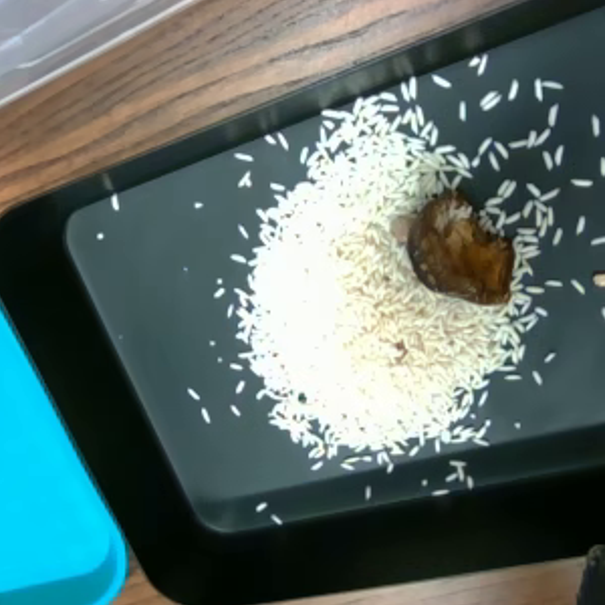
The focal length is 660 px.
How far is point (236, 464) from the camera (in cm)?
30.1
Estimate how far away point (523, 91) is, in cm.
21.8
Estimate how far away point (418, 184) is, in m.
0.236
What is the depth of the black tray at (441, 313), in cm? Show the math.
True span ≈ 19.3 cm
Opposite edges: (403, 53), (479, 567)
Apparent span = √((479 − 403)² + (567 − 53)²) = 520 px
Depth = focal length × true span / apparent span = 660 × 19.3 / 520 = 24.5 cm
